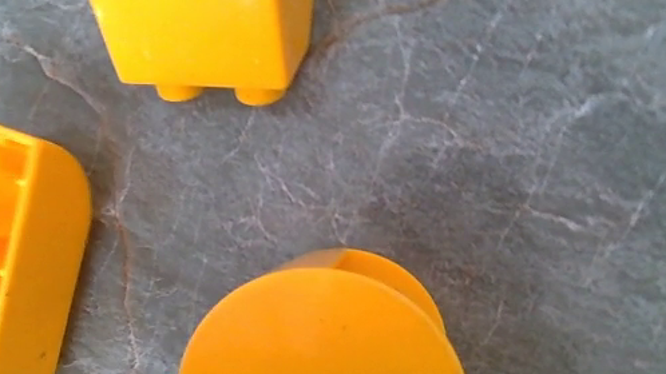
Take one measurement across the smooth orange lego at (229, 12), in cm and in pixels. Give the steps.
Real size ≈ 3.6 cm
Opposite edges: (94, 12), (312, 12)
Size in pixels = 312 − 94 = 218 px
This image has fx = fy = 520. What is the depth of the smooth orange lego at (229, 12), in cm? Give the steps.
Distance from the camera = focal length × real size ÷ size in pixels = 520 × 3.6 ÷ 218 = 8.6 cm
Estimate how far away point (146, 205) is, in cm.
10.7
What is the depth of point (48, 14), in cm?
11.0
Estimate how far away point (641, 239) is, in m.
0.086
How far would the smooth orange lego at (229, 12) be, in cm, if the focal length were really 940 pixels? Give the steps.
Distance from the camera = focal length × real size ÷ size in pixels = 940 × 3.6 ÷ 218 = 15.5 cm
